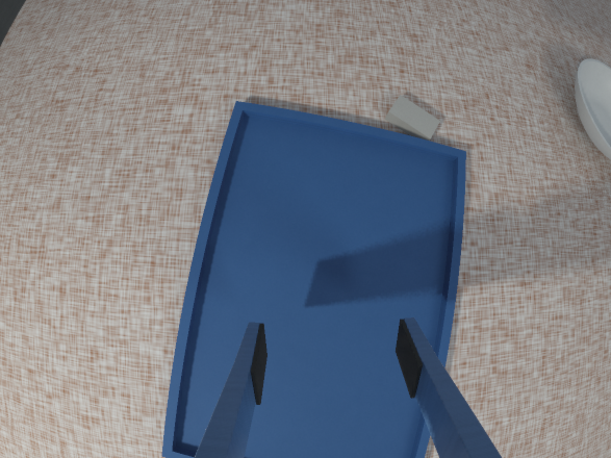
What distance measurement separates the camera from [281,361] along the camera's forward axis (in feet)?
0.623

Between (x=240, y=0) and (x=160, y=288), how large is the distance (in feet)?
0.783

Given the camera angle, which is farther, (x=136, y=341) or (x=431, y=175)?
(x=431, y=175)

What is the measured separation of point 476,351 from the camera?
20.0 cm

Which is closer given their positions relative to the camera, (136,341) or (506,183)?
(136,341)

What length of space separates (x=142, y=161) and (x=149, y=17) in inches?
5.63

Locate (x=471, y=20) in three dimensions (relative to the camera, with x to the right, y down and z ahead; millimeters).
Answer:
(156, -199, 259)

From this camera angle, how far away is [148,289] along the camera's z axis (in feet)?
0.644

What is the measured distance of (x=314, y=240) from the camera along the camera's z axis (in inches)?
8.09

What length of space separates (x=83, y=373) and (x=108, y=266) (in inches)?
2.95

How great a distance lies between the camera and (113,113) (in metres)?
0.219

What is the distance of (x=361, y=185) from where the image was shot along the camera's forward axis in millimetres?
214

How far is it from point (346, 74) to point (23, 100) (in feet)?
0.919

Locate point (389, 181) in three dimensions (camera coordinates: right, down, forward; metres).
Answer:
(0.054, -0.030, 0.216)

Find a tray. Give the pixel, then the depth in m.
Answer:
[320, 289], 0.200 m

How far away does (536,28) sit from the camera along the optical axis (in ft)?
0.880

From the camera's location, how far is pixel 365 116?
0.748 ft

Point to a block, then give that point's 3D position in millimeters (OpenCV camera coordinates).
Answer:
(412, 119), at (73, -75, 218)
